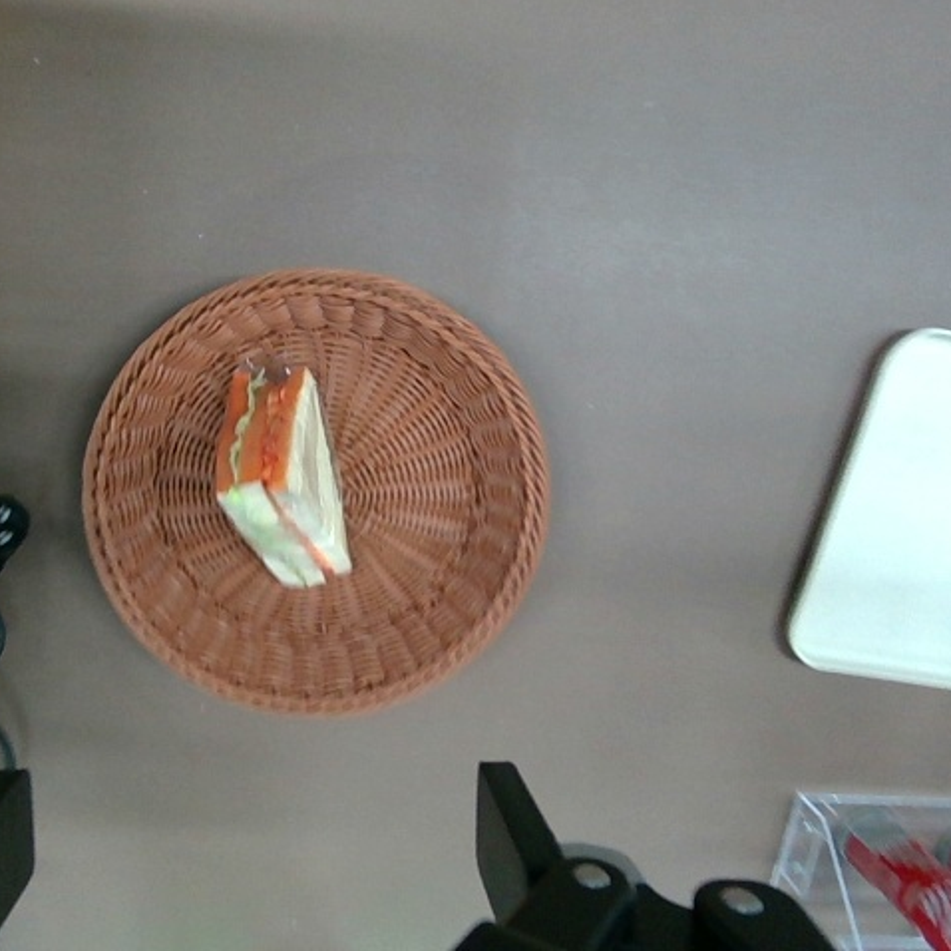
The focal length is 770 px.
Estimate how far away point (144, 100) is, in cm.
46.9
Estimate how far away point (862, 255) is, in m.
0.530
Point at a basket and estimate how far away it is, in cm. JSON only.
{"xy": [410, 593], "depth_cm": 54.8}
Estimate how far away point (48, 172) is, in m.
0.474
